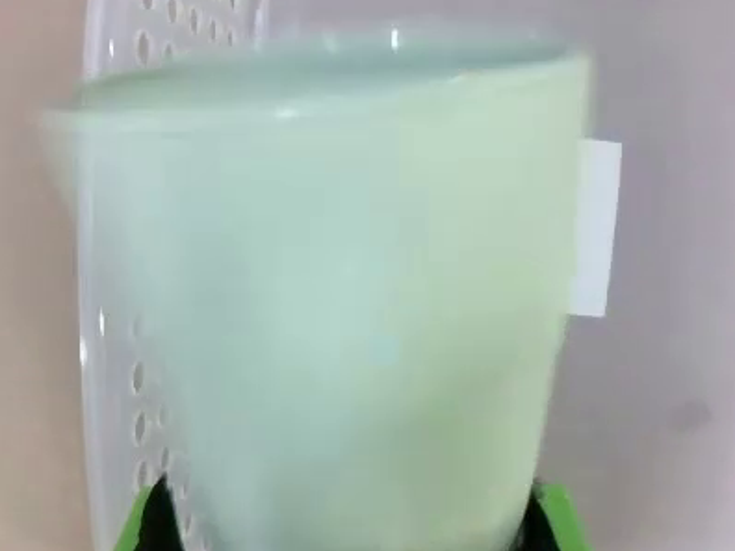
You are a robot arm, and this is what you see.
How far is the point at (43,216) from where the picture was taken? No need to be exact.
Answer:
209 millimeters.
Verify: the point at (390,492) has smaller depth from the camera than the point at (637,466).
Answer:
Yes.
Checking: how far is the point at (711,245) from my camera right now? No need to be exact.
Answer:
187 millimeters.
How much distance lies between the point at (641,156) and the point at (637,466), point to point? No need to be exact.
Answer:
94 millimeters.
